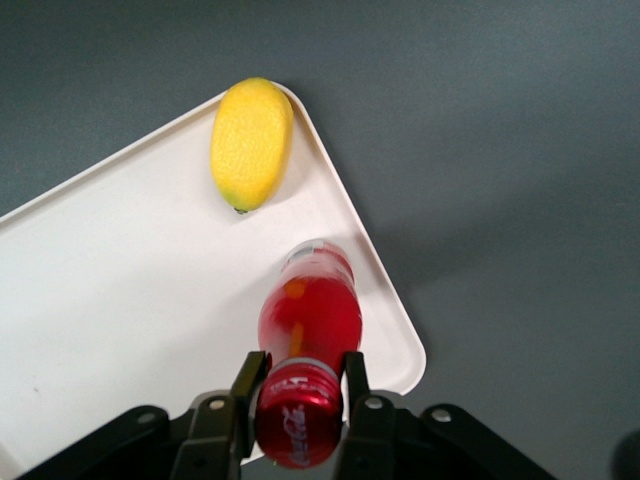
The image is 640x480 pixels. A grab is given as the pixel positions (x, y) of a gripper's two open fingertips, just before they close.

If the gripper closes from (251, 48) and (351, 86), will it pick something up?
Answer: No

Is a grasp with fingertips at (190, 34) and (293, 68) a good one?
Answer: No

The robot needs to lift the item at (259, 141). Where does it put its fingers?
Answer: [[204, 137], [306, 162]]

